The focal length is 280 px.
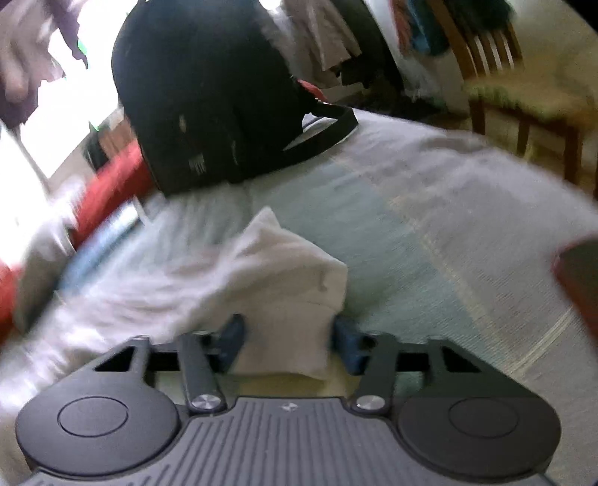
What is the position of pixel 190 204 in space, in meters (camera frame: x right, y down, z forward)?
(-0.156, -0.083, 0.417)

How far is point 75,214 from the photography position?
2.442 feet

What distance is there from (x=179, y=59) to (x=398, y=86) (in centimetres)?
173.2

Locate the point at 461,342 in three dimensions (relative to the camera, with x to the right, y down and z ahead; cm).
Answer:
(8.0, 4.0, 10.7)

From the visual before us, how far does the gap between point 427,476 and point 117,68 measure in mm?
639

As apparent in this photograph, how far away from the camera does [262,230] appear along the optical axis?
13.8 cm

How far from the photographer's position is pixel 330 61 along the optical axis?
131.2 centimetres

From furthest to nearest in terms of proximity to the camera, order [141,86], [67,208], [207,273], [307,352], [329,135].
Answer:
[67,208] > [141,86] > [329,135] > [207,273] > [307,352]

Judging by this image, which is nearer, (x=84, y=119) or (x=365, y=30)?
(x=365, y=30)

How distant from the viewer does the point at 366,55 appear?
131.4 centimetres

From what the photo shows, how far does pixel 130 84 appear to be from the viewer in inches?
15.17

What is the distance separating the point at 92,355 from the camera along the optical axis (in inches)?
8.48

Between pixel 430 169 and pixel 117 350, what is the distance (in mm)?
249

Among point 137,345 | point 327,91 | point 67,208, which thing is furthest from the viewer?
point 327,91

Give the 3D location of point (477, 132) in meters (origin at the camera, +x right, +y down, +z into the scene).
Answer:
(0.601, -0.395, 0.673)

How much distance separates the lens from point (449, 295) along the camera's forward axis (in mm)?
127

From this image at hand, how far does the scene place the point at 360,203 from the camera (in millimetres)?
217

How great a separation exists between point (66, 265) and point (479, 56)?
4.427ft

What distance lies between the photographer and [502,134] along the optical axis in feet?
2.790

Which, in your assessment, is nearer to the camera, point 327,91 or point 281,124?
point 281,124

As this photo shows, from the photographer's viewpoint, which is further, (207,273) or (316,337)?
(207,273)

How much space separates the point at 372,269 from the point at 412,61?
1873 mm

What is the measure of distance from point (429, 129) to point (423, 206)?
0.162 meters
